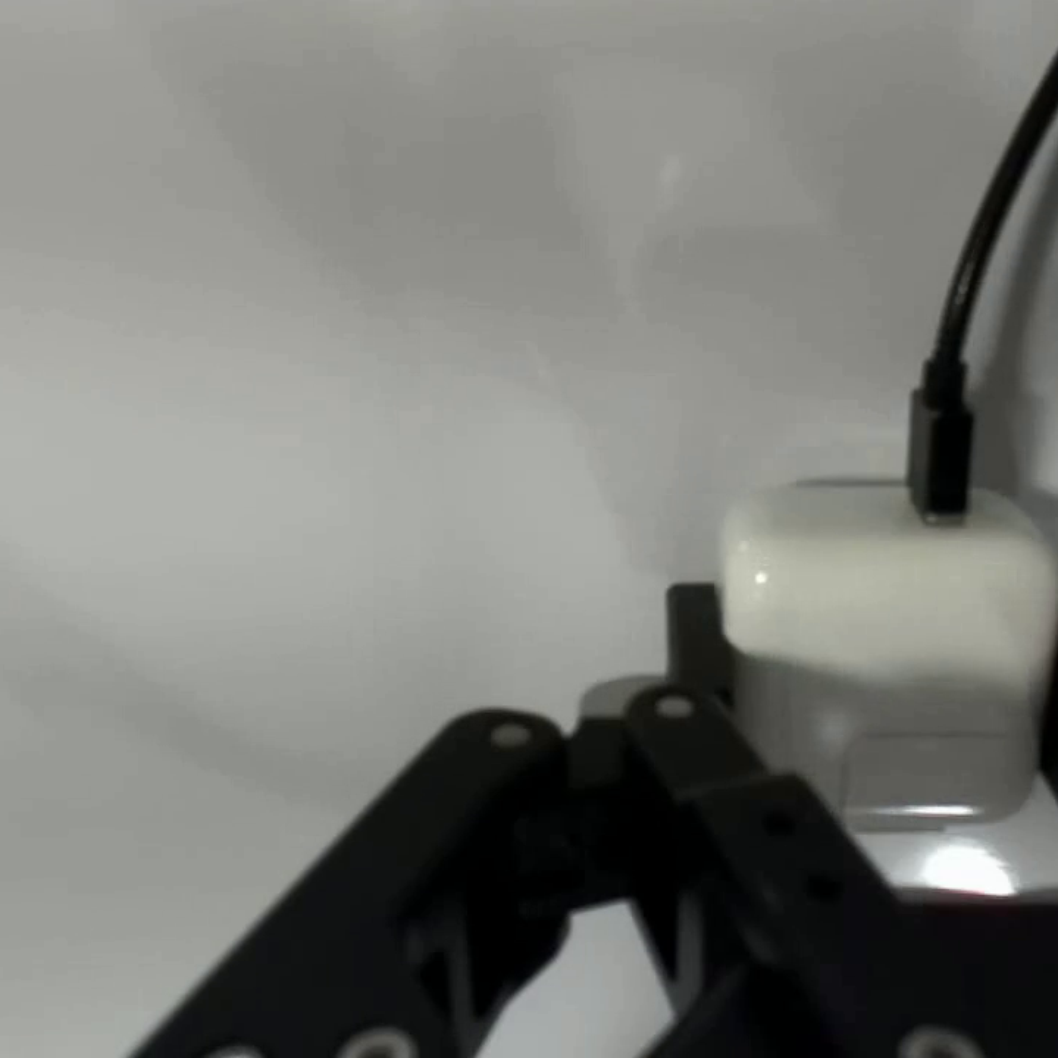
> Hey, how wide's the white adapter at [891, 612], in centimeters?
My estimate is 4.2 centimeters.
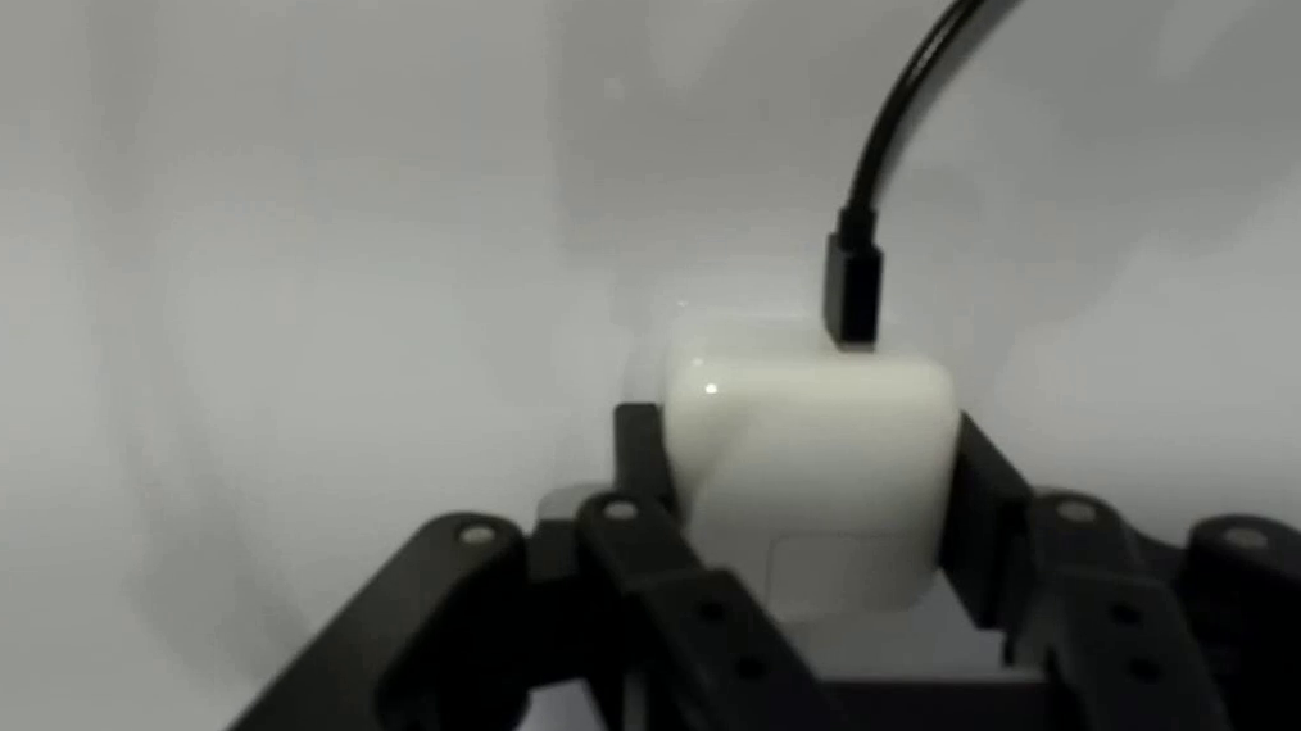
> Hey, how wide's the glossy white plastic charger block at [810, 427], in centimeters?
My estimate is 4.3 centimeters.
